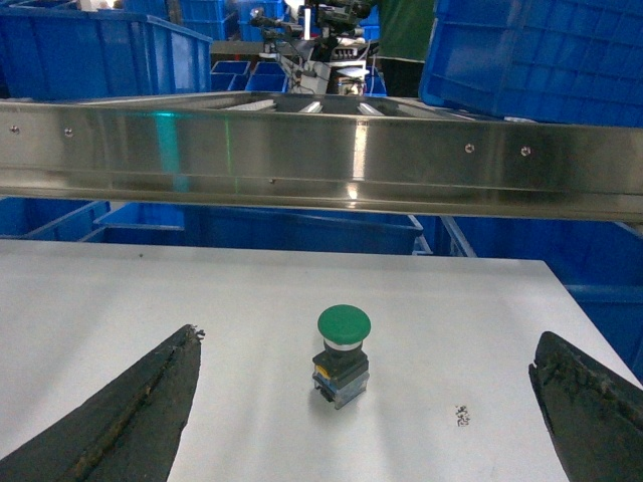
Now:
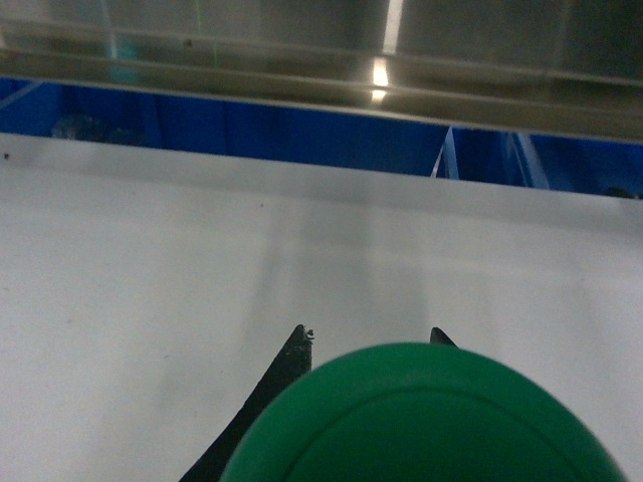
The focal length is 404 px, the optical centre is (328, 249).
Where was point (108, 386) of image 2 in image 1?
[234, 359]
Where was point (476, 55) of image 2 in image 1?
[417, 180]
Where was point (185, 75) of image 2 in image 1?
[268, 199]
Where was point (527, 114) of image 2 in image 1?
[449, 208]
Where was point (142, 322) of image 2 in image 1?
[247, 330]
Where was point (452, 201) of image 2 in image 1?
[420, 265]
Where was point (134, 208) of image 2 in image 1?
[228, 277]
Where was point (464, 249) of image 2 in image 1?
[431, 287]
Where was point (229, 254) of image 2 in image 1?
[292, 296]
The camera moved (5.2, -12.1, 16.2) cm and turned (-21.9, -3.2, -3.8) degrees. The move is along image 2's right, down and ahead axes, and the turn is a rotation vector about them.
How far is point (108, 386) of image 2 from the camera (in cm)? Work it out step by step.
In image 1: (234, 359)
Lens distortion: small
Corrected for the turn = (234, 359) rotated by (21.9, 3.2, 3.8) degrees = (258, 196)
Shift in y = 196 − 386 = -190 px
Pixels from centre = 196 − 249 = -53 px
Depth = (focal length × move down − pixels from centre × move ahead) ÷ shift = (404 × (-12.1) − (-53) × 16.2) ÷ (-190) = (-4888.4 − (-858.6)) ÷ (-190) = -4029.8 ÷ (-190) = 21.2 cm
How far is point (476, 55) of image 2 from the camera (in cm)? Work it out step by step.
In image 1: (417, 180)
Lens distortion: small
Corrected for the turn = (417, 180) rotated by (21.9, 3.2, 3.8) degrees = (468, 6)
Shift in y = 6 − 55 = -49 px
Pixels from centre = 6 − 249 = -243 px
Depth = (focal length × move down − pixels from centre × move ahead) ÷ shift = (404 × (-12.1) − (-243) × 16.2) ÷ (-49) = (-4888.4 − (-3936.6)) ÷ (-49) = -951.8 ÷ (-49) = 19.4 cm
